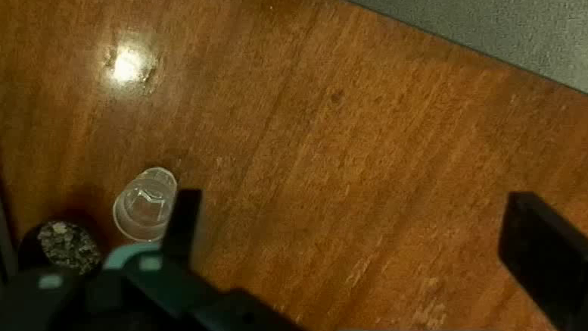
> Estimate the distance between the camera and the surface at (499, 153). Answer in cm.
50.6
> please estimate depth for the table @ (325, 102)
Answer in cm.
48.2
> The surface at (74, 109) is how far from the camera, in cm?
47.8
